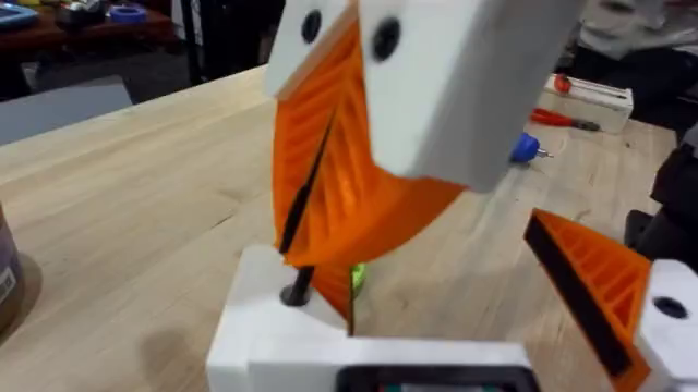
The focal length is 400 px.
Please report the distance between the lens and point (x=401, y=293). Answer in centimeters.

about 36.7 centimeters

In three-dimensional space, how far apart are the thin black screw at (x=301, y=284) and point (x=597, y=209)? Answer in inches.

about 20.4 inches

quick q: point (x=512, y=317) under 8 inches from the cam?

nope

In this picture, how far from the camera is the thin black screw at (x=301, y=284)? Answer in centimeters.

about 12.7 centimeters

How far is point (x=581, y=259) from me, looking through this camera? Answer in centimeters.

about 10.8 centimeters

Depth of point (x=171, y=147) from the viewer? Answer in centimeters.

about 52.9 centimeters

